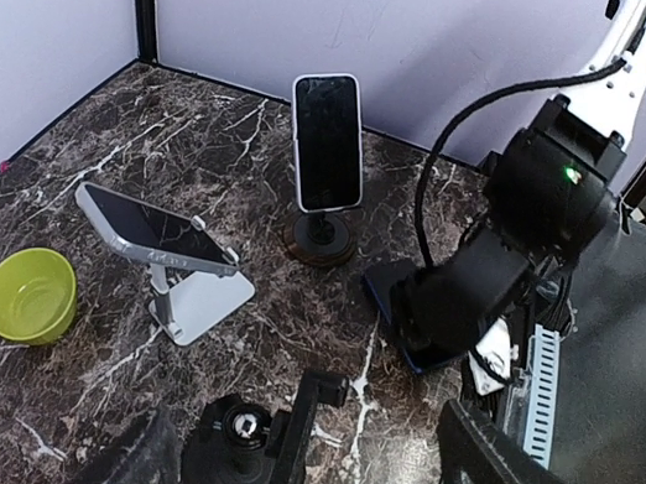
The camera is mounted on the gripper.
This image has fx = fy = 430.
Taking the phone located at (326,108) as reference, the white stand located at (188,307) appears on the left side in the photo.
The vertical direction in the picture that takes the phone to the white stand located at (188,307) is down.
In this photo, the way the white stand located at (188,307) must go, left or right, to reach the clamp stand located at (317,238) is right.
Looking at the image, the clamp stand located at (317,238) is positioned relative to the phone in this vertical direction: down.
